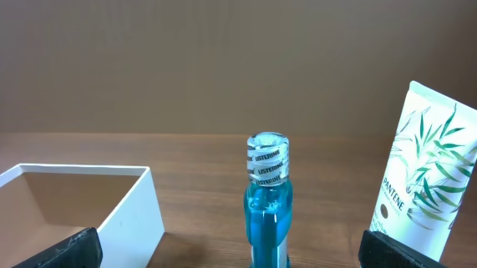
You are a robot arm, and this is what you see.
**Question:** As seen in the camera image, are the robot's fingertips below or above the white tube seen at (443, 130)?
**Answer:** below

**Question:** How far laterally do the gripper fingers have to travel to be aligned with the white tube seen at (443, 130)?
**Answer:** 11.3cm to the right

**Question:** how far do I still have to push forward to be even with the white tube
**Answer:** ~6.6cm

